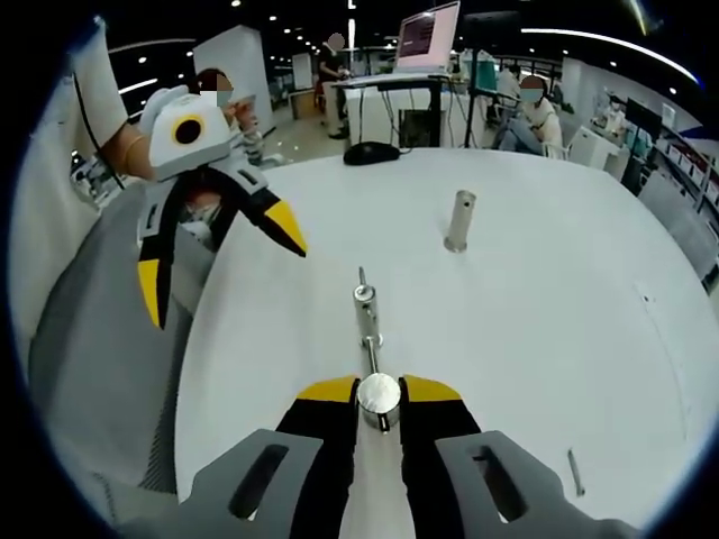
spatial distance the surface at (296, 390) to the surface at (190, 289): 0.20 meters
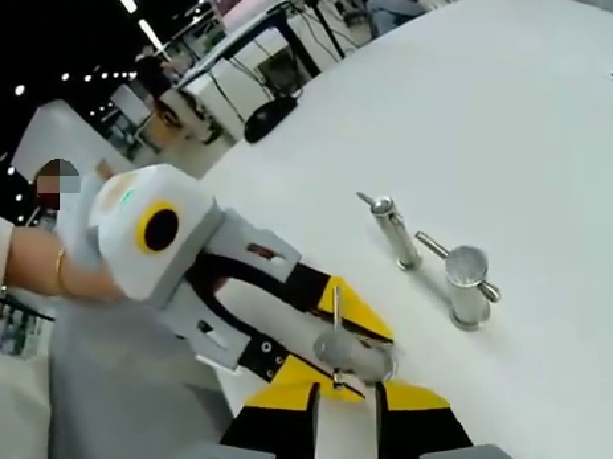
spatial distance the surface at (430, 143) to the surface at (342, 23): 2.11 meters
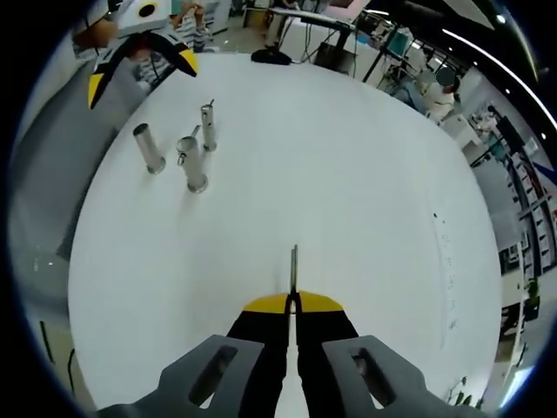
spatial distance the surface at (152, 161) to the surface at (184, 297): 0.15 meters
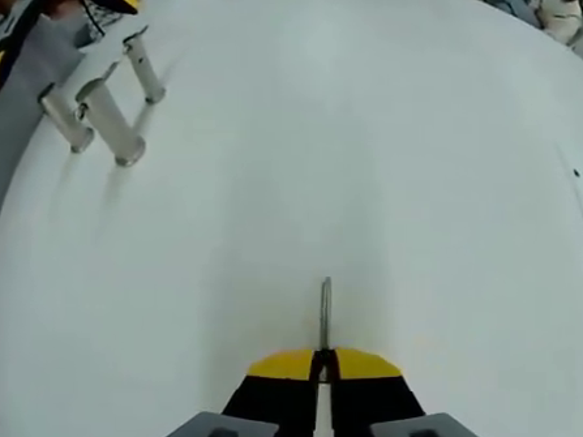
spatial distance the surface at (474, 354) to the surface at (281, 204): 0.14 meters
